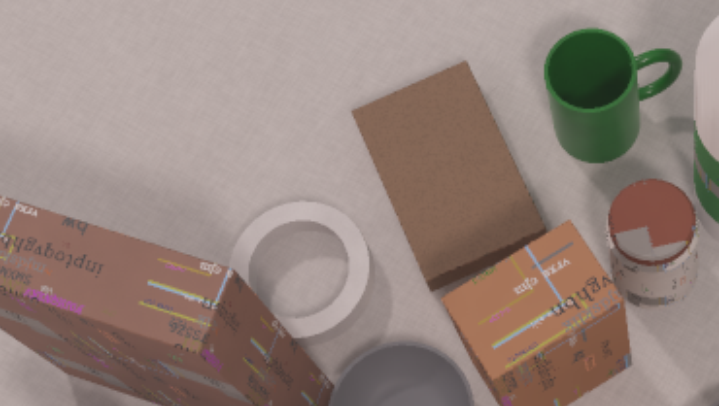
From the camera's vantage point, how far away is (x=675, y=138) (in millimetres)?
1194

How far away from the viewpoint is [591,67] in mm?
1186

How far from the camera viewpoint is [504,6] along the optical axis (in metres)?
1.260

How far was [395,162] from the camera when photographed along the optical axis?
1.202 metres

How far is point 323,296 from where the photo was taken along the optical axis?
120.4cm

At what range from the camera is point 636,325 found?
3.775 feet

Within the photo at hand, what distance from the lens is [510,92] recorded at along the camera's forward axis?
1.233 m

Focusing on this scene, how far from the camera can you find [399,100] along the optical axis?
1219mm

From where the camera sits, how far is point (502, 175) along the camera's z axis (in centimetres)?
118.2
